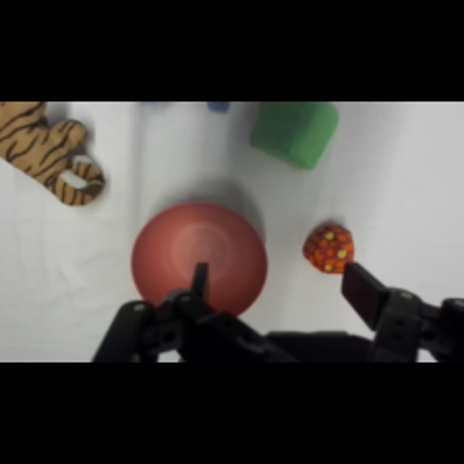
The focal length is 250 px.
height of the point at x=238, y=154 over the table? about 0.0 cm
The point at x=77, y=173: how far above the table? about 4.0 cm
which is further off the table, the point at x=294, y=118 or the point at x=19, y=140 the point at x=19, y=140
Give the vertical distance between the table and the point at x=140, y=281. about 5.6 cm
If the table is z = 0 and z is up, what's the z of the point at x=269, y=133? about 3.1 cm
